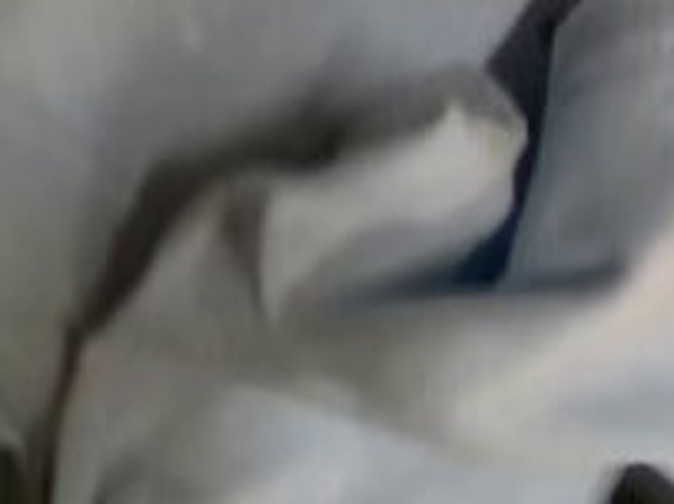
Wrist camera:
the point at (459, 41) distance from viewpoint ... 6.6 inches
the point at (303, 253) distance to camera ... 6.8 inches
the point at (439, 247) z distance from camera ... 7.1 inches
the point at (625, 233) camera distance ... 7.0 inches
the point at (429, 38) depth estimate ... 6.6 inches
